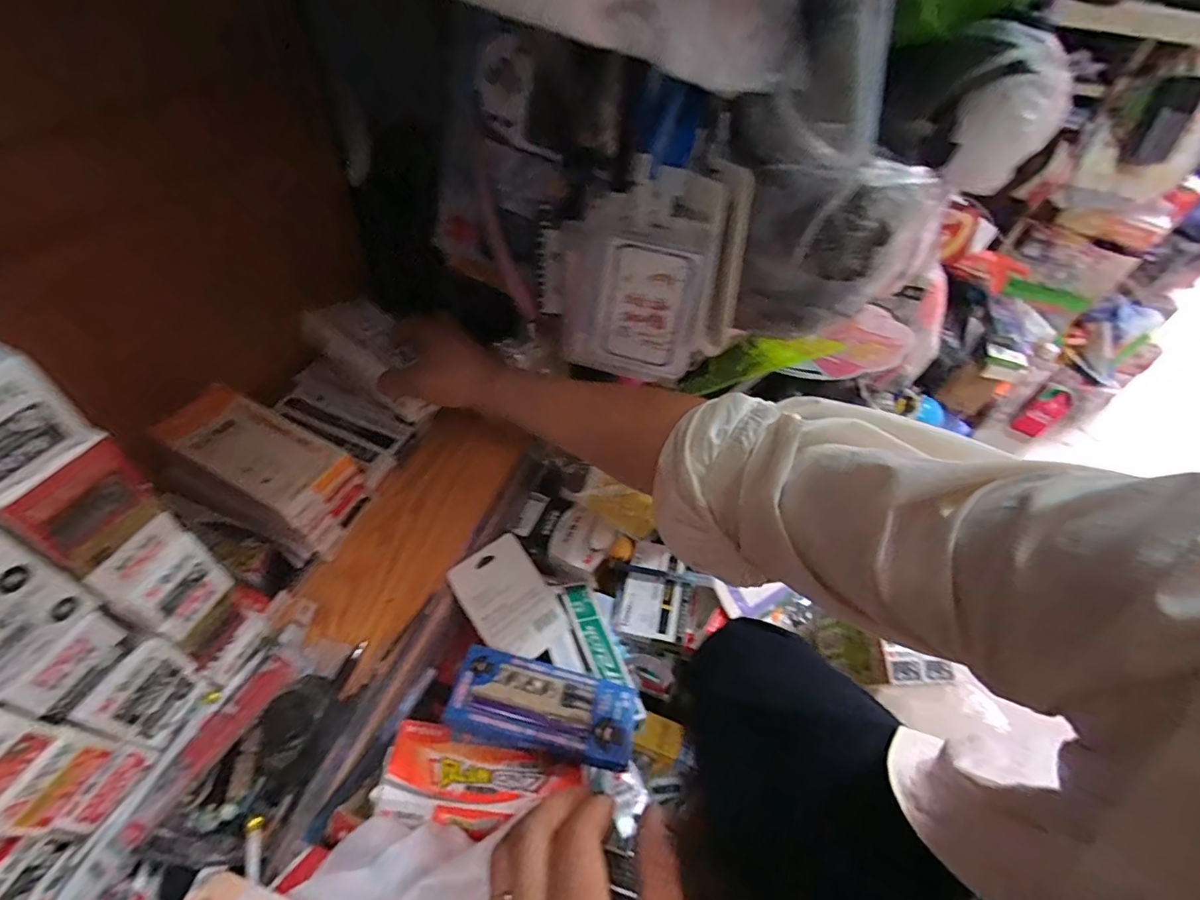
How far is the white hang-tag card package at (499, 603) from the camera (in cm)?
50.6
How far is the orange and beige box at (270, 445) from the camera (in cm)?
44.1
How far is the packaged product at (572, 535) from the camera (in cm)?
57.2
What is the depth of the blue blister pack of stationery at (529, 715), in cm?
44.3
